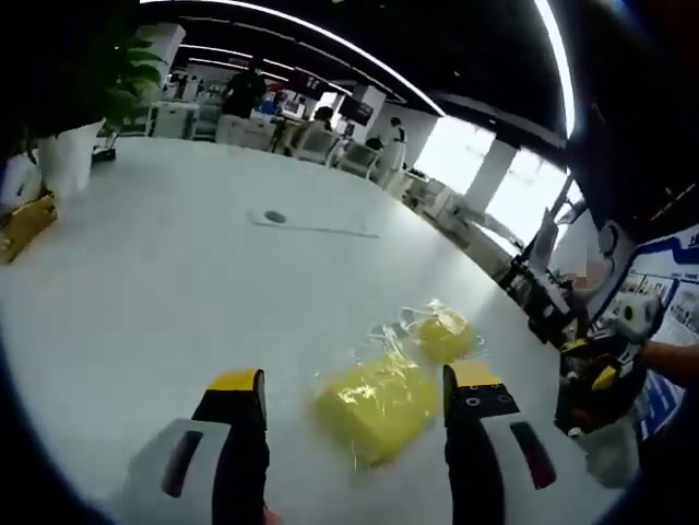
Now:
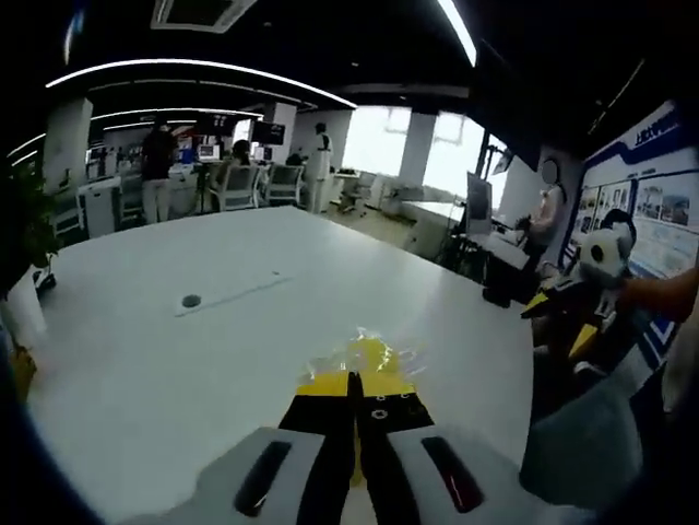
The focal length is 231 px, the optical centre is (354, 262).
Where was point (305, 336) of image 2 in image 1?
[389, 290]
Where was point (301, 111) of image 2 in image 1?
[389, 101]
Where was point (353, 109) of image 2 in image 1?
[439, 117]
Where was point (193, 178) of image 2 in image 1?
[272, 128]
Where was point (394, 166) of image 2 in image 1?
[464, 184]
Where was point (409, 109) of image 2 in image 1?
[493, 135]
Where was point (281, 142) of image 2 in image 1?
[364, 123]
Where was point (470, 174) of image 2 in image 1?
[547, 210]
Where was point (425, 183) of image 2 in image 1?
[488, 211]
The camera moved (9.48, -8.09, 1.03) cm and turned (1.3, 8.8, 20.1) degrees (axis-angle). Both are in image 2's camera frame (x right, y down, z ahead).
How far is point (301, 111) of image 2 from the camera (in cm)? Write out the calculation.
Match in image 1: (389, 101)
Lens distortion: too large to triangulate
Depth by eye ≈ 594.0 cm
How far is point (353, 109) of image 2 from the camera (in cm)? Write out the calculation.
Match in image 1: (439, 117)
Lens distortion: too large to triangulate
Depth by eye ≈ 509.6 cm
